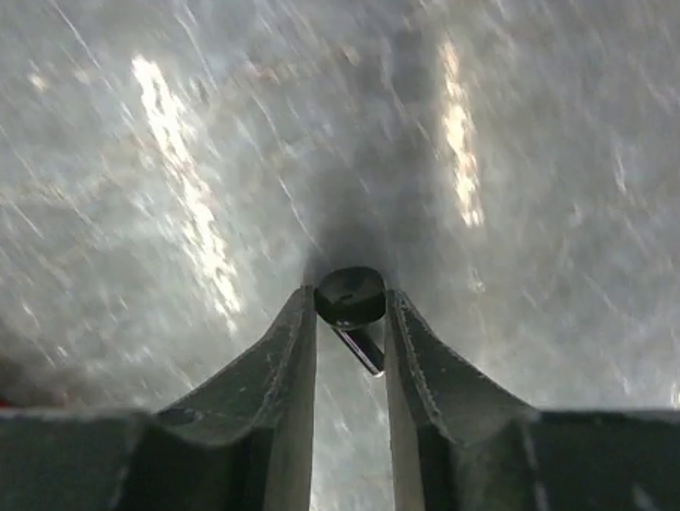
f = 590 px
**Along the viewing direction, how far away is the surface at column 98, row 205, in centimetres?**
14.5 cm

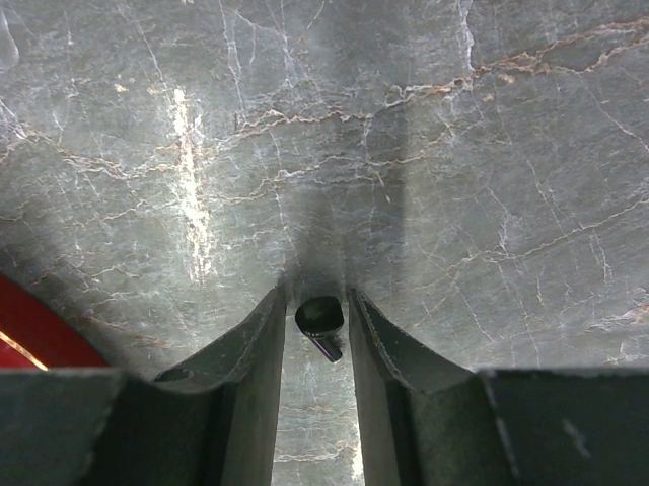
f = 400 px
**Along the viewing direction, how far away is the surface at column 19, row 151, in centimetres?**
13.2 cm

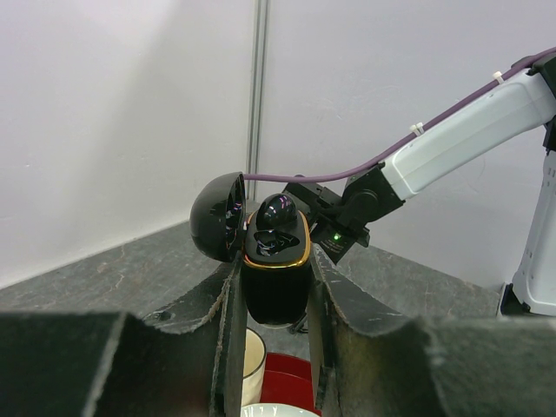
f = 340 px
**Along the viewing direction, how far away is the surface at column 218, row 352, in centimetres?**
6.6 cm

